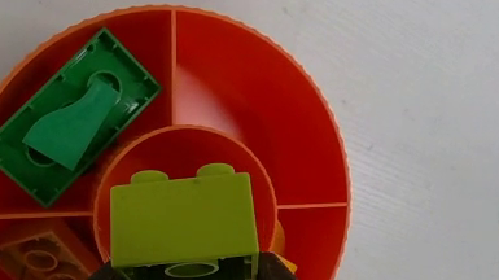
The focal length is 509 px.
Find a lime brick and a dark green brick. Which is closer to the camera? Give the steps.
Lime brick: at (184, 219), depth ≈ 12.7 cm
Dark green brick: at (132, 83), depth ≈ 19.3 cm
Depths: 12.7 < 19.3
Answer: lime brick
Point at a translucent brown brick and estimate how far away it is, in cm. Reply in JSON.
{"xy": [45, 264], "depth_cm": 19.1}
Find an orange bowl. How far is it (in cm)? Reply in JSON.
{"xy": [306, 122], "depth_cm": 21.3}
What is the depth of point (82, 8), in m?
0.260
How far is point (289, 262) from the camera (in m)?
0.227
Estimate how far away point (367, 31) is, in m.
0.307
